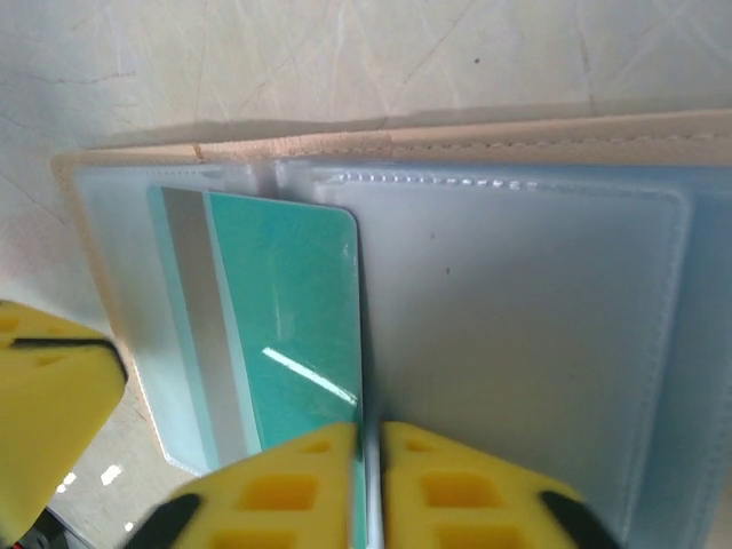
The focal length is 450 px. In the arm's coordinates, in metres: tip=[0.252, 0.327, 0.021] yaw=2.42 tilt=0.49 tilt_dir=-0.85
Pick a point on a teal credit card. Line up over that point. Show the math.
Teal credit card: at (263, 271)
Spot straight below the gripper: (383, 423)
Error right in the picture ~ -0.027 m
Error up in the picture ~ 0.032 m
Picture right, in the arm's axes = (cos(yaw), sin(yaw)) = (cos(2.42), sin(2.42)) = (-0.751, 0.661)
Picture up, in the arm's axes = (-sin(yaw), cos(yaw)) = (-0.661, -0.751)
Move = error right * picture right + error up * picture up = -0.027 * (-0.751, 0.661) + 0.032 * (-0.661, -0.751) = (-0.001, -0.042) m
New position = tip + move = (0.252, 0.327) + (-0.001, -0.042) = (0.251, 0.285) m
Distance to move = sqrt((-0.001)**2 + (-0.042)**2) = 0.042 m
Lined up already (within 0.02 m)? 0.042 >= 0.02, so no
